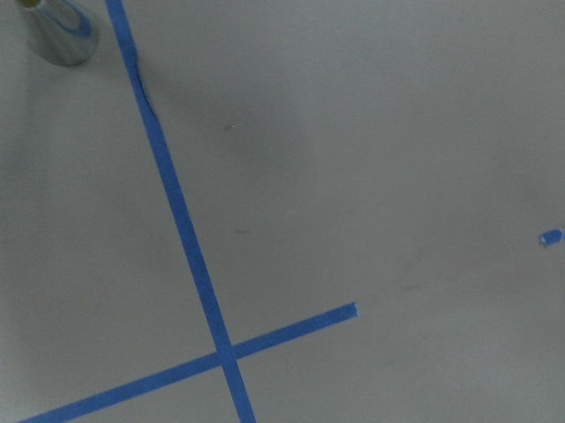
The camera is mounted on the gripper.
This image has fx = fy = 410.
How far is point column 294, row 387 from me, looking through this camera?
28.8 cm or so.
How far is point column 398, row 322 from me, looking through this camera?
29.7 cm or so.
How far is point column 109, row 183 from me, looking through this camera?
26.5 cm or so.
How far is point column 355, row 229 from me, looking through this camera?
29.0 cm or so.
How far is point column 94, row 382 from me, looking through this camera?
26.8 cm or so.
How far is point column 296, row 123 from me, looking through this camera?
28.1 cm or so.
